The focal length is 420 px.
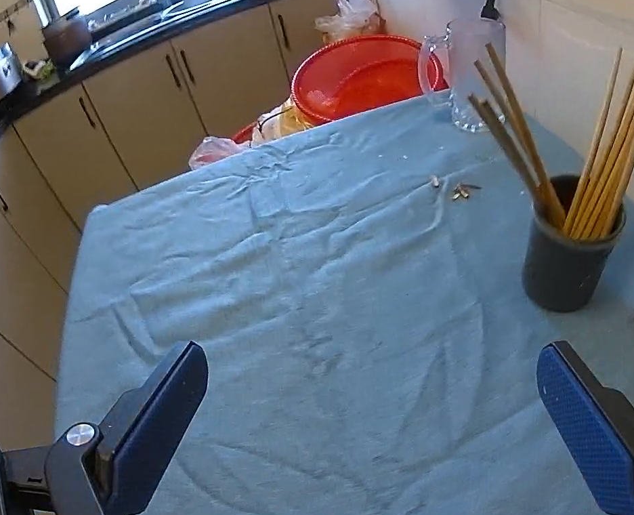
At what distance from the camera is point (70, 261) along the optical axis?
4.995 feet

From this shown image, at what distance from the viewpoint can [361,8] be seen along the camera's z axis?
3.638 ft

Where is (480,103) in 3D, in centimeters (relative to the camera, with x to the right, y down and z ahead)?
(9.9, -9.4, 22.7)

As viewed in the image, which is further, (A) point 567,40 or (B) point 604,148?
(A) point 567,40

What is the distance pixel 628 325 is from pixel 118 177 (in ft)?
5.604

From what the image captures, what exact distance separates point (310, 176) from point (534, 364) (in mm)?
364

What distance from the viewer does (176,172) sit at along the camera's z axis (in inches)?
63.79

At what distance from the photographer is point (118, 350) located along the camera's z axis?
419 mm

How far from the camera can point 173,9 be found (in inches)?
54.91

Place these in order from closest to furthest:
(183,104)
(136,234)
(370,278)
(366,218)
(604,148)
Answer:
(604,148), (370,278), (366,218), (136,234), (183,104)

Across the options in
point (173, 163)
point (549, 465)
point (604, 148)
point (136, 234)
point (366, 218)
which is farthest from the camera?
point (173, 163)

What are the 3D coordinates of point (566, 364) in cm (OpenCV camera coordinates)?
(6.6, 3.0, 9.5)

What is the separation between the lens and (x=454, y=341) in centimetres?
34.3

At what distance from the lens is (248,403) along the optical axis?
348 millimetres

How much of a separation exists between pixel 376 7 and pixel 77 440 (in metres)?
1.331

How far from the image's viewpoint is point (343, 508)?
0.271m

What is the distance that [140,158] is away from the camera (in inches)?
60.00

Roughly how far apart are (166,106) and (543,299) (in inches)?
57.31

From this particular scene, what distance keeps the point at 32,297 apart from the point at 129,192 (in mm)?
627

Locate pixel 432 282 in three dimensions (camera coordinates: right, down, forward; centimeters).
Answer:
(11.0, 2.5, 38.9)

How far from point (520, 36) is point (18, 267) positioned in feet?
5.043

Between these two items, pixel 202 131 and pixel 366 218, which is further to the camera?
pixel 202 131

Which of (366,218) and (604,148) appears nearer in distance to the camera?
(604,148)
